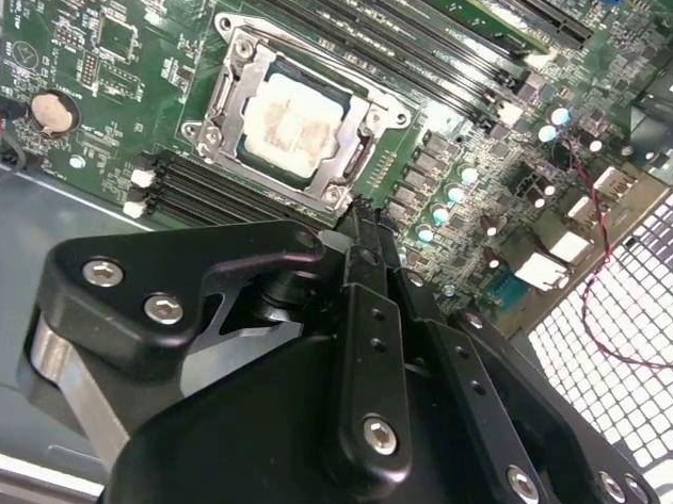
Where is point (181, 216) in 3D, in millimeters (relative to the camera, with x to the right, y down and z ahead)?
(-89, -20, 244)

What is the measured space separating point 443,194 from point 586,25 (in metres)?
0.098

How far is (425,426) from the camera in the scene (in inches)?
3.04

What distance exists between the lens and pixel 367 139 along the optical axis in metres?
0.215

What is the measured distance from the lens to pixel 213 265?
0.277 feet

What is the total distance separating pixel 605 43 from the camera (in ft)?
0.621

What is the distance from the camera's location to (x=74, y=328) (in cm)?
6.6

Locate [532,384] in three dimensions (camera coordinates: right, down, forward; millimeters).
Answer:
(46, 31, 100)

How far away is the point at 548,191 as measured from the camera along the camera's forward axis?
0.215 metres

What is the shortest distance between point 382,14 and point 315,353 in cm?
16.4

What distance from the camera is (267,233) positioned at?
0.104m

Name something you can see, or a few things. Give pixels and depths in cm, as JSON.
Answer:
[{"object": "cpu cover", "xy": [229, 103], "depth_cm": 20.6}]

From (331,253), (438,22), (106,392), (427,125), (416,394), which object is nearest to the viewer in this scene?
(106,392)

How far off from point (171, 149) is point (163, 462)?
0.204 metres

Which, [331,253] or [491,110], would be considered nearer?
[331,253]

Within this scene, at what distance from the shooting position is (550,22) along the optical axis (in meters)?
0.178

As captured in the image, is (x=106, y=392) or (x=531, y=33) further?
(x=531, y=33)

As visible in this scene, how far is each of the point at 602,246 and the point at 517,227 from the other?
0.043 metres
